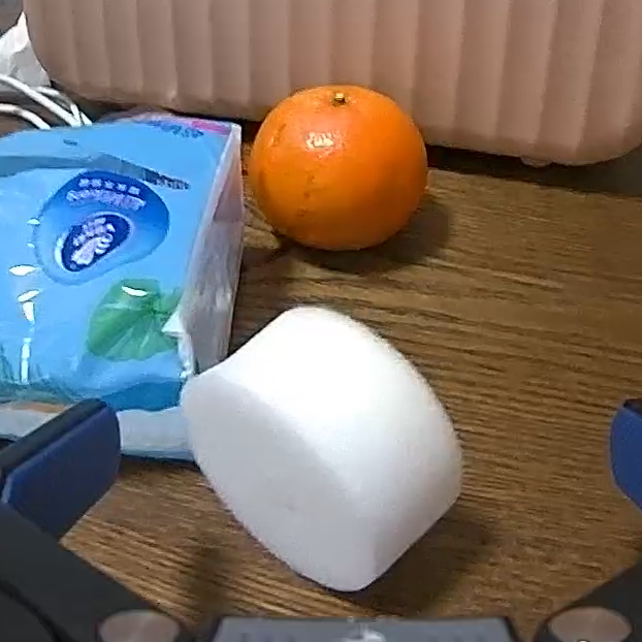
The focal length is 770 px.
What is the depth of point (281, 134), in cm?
26.4
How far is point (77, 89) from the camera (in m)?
0.353
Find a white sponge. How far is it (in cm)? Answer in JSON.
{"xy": [326, 472], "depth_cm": 14.3}
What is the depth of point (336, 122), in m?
0.263
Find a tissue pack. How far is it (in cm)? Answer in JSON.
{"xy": [1, 281], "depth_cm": 18.0}
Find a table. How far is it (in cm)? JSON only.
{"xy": [579, 270], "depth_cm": 27.9}
